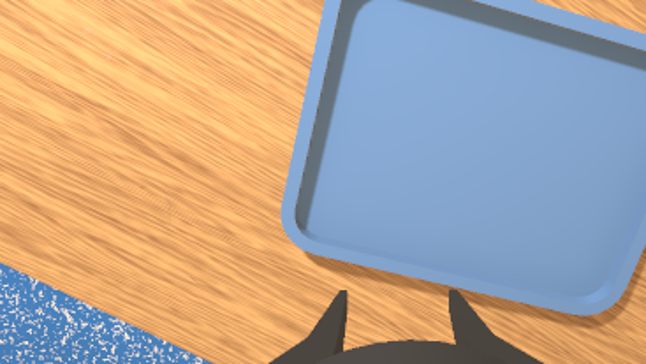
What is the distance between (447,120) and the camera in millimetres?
246

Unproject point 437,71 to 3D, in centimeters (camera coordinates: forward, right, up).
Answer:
(23.9, 6.4, 6.1)

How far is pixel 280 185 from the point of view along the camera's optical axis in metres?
0.274

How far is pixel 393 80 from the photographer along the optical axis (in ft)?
0.801

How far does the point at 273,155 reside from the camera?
27.0 centimetres

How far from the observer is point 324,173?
0.265 meters

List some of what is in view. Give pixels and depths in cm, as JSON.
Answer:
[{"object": "tray", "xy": [486, 138], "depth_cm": 24.5}]

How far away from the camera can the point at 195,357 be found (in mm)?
319

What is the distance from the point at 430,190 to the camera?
25.9 centimetres

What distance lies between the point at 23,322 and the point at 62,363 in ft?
0.117

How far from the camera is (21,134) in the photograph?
0.288 meters

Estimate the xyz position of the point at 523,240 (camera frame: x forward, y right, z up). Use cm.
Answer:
(25.9, 12.3, -3.5)
